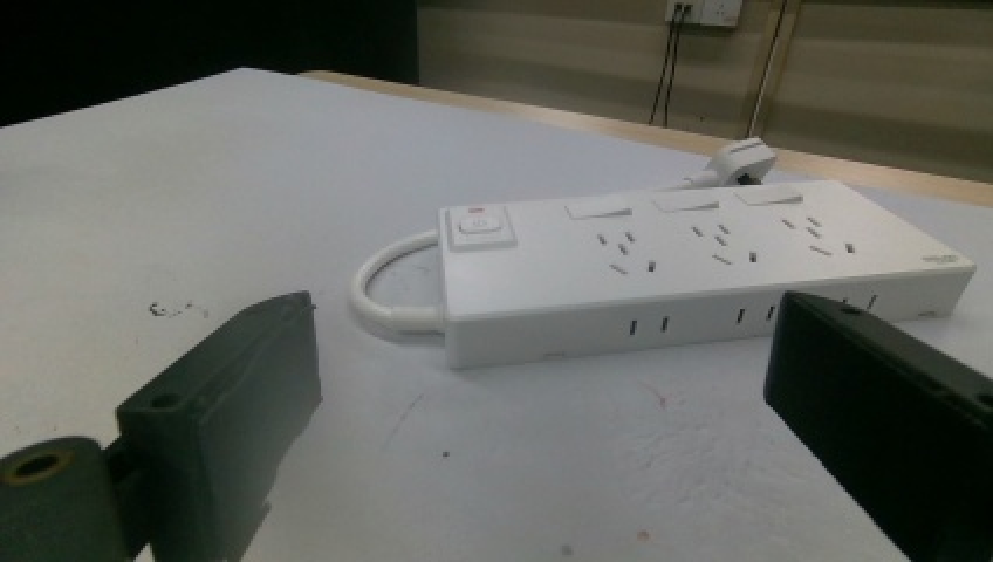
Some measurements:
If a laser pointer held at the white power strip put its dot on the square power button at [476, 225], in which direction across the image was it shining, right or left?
left
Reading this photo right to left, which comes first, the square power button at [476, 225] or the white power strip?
the white power strip
